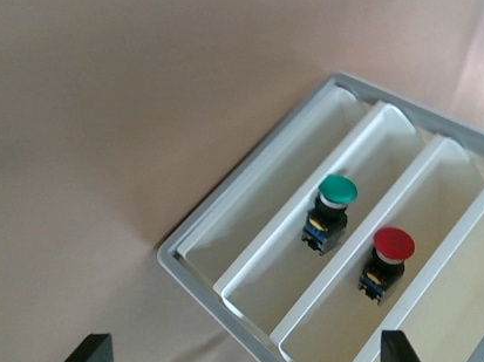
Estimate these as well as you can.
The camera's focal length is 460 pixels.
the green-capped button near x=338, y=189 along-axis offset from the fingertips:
10.9 in
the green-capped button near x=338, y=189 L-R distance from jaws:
right 2.7 in
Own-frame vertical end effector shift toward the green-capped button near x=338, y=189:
up
